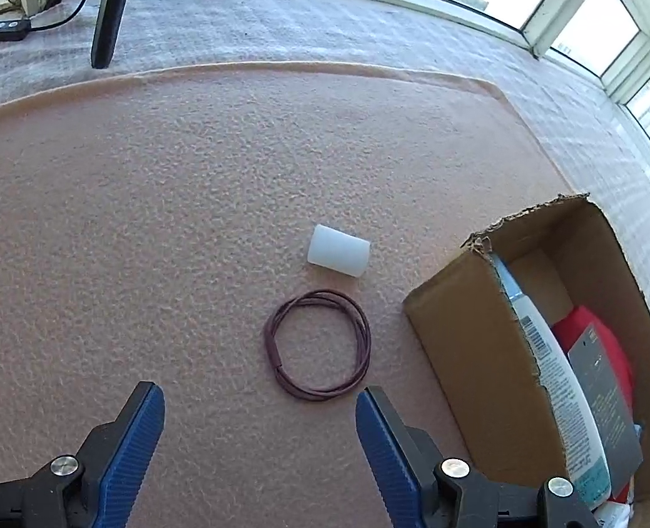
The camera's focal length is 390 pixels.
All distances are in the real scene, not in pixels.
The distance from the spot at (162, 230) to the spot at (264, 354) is 3.0 in.
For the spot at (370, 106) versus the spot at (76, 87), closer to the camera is the spot at (76, 87).
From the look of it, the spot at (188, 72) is 9.1 in from the camera.
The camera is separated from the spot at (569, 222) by 9.7 in.
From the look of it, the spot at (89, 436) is 2.9 in from the camera.
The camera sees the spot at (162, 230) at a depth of 6.7 in.
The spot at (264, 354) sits 6.3 in from the camera.
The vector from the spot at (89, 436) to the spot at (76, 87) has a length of 8.7 in.
